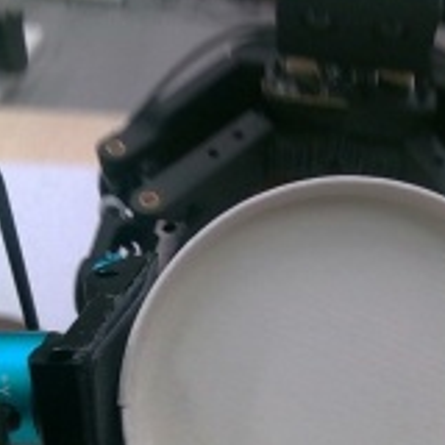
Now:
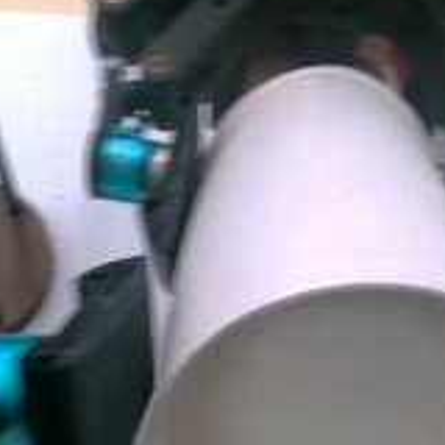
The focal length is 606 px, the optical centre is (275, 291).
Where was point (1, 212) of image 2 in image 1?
hidden
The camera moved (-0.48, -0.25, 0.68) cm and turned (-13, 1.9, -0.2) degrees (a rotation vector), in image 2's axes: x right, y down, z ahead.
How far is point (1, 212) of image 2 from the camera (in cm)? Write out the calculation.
In image 1: hidden, so can't triangulate
Estimated depth ~ 30.5 cm
